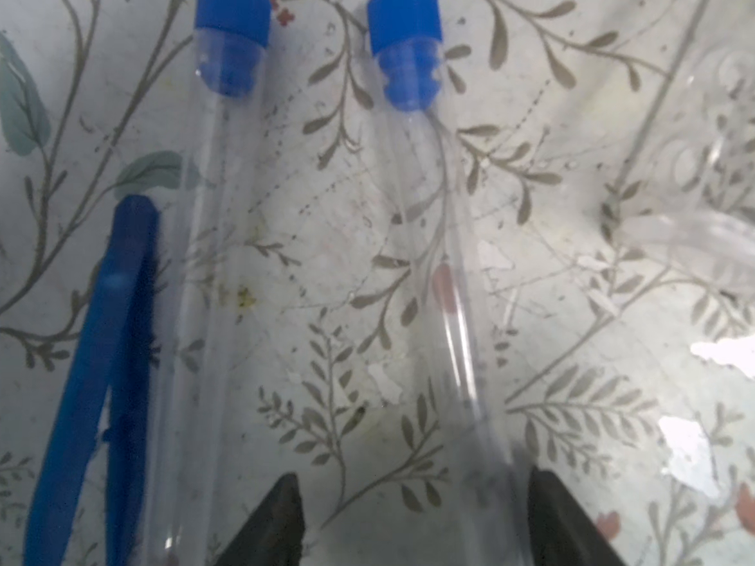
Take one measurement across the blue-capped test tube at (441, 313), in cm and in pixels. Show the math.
Actual span ≈ 1.6 cm
Edges: (417, 318), (486, 305)
Span in pixels = √((486 - 417)² + (318 - 305)²) = 70 px
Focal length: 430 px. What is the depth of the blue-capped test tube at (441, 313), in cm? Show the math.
Distance = focal length × actual span / span in pixels = 430 × 1.6 / 70 = 9.8 cm
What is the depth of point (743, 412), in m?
0.091
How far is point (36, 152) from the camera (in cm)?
11.4
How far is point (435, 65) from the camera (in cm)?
9.6
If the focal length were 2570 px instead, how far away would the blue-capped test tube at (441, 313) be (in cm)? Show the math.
Distance = focal length × actual span / span in pixels = 2570 × 1.6 / 70 = 58.7 cm
